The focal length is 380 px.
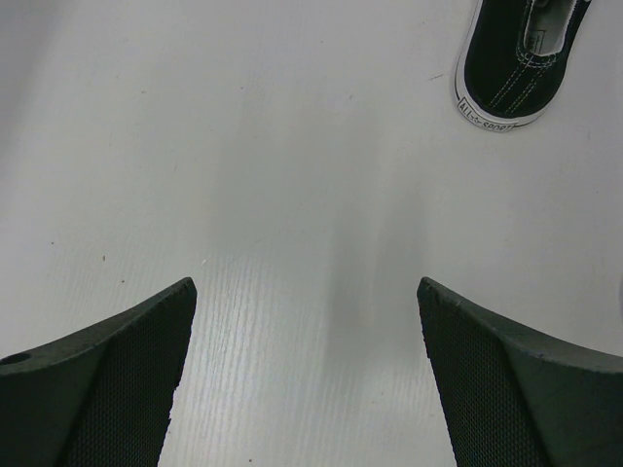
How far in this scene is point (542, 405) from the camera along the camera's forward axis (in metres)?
0.070

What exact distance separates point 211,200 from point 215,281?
60 mm

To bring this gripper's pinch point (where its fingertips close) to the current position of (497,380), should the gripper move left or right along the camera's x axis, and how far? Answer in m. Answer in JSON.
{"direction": "right", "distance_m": 0.045}

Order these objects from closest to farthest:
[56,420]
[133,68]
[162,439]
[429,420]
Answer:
[56,420], [162,439], [429,420], [133,68]

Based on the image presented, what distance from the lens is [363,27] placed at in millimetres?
292

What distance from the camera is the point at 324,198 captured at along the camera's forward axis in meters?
0.270

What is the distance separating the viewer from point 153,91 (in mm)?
306

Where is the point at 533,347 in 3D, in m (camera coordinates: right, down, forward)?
(0.048, 0.024, 0.080)

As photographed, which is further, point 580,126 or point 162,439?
point 580,126

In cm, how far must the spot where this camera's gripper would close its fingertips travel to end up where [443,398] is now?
6.2

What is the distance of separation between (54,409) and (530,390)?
0.089 m

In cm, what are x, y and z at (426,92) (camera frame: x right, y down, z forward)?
(8.5, -10.3, 27.5)

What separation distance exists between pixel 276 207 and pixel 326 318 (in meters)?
0.085

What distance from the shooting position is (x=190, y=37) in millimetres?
311

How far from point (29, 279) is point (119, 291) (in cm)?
7.6

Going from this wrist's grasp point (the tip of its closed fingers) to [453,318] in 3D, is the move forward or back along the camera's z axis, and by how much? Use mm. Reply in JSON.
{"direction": "back", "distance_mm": 37}

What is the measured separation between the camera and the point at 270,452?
0.796ft

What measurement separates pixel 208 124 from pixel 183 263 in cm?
10.9

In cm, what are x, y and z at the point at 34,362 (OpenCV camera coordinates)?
(-5.3, 2.5, 7.3)

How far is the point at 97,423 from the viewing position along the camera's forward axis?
0.266 ft

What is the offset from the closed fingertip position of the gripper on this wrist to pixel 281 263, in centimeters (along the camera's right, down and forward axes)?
(-1.7, -0.1, 11.6)

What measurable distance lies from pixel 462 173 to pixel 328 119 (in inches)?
4.07

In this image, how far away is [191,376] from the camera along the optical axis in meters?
0.258

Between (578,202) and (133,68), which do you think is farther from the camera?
(133,68)

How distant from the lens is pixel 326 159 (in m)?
0.275

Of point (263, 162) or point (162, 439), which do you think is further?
point (263, 162)

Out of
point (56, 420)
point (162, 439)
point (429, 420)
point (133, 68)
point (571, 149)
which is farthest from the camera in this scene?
point (133, 68)
